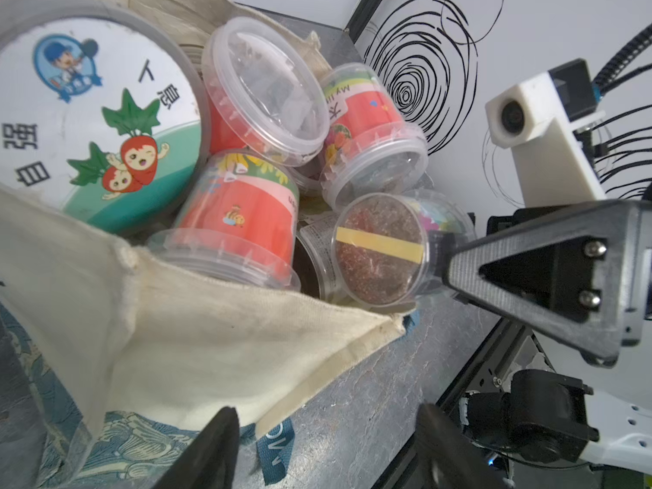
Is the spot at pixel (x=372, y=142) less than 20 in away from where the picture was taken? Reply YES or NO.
YES

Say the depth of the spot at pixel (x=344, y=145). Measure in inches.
7.2

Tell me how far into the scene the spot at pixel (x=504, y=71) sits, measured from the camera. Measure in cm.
54.8

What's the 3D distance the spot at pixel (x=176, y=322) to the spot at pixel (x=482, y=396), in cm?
45.1

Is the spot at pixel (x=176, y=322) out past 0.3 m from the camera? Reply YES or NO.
NO

